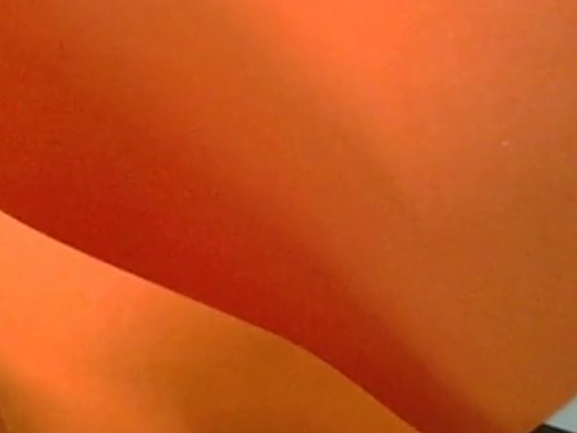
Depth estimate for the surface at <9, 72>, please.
0.096 meters
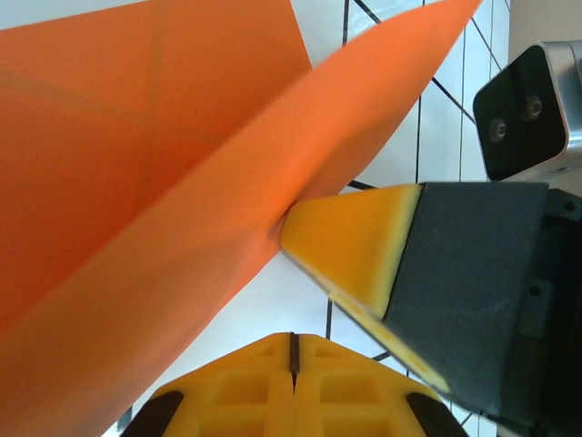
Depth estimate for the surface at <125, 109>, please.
0.102 meters
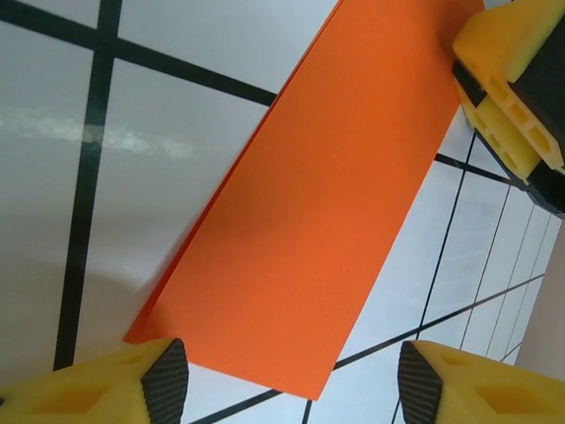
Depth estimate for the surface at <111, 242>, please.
0.086 meters
